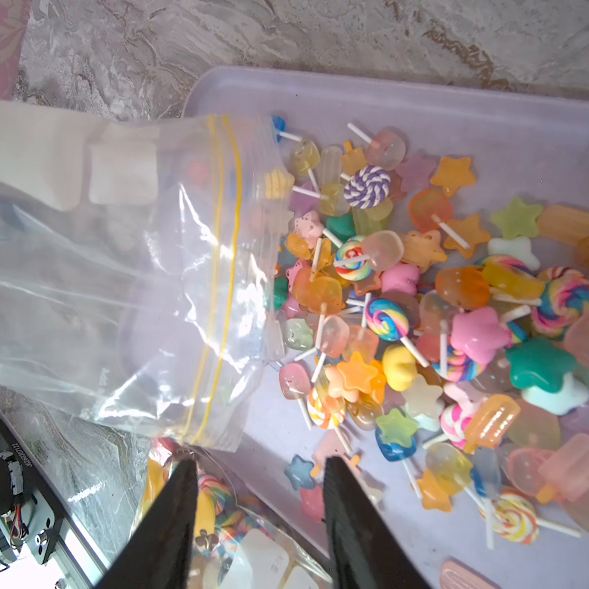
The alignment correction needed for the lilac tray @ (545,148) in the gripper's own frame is 6in to the right and 3in up.
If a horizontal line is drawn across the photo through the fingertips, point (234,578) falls below it.
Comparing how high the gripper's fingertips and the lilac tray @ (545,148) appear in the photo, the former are lower.
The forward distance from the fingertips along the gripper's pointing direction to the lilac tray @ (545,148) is 5in.
